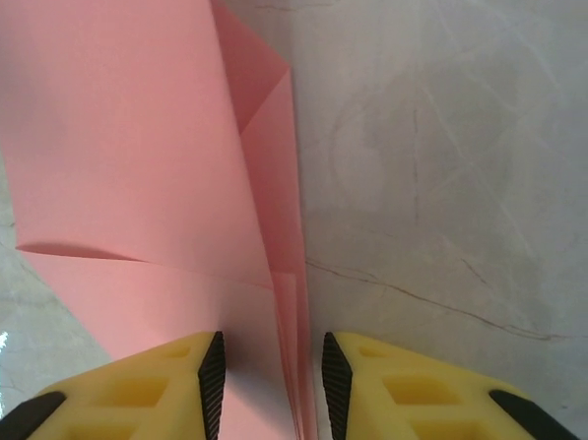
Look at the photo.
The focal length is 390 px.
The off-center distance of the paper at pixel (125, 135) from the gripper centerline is 3.9 centimeters to the left.
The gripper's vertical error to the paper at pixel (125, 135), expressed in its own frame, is 4.4 centimeters up.
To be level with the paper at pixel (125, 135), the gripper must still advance 3.1 centimeters.
